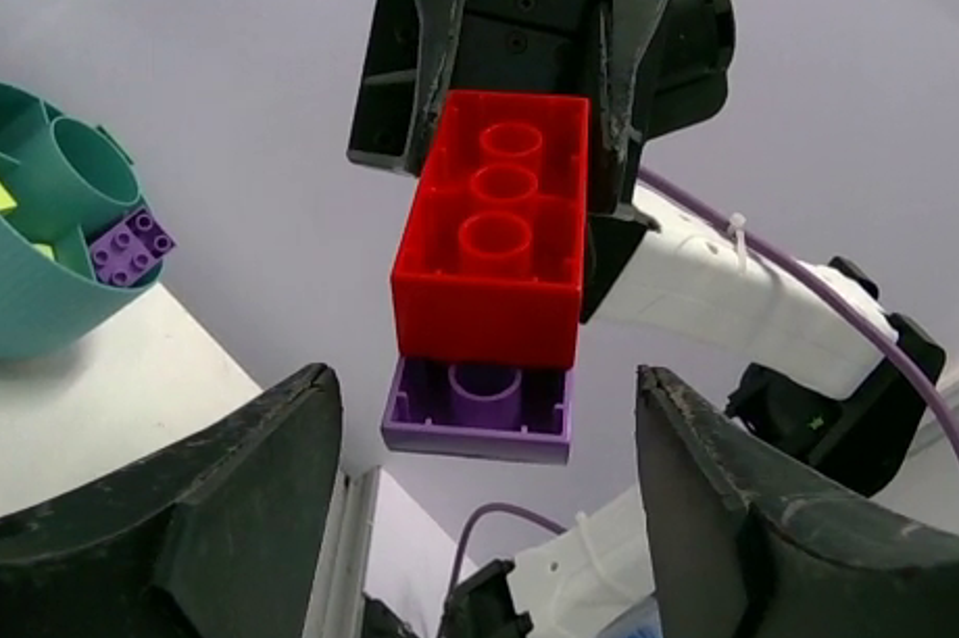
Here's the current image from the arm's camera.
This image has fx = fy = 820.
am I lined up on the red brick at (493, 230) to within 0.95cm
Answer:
no
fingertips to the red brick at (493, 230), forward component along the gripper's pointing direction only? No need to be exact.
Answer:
around 0.02m
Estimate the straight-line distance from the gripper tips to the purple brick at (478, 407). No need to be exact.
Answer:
around 0.01m
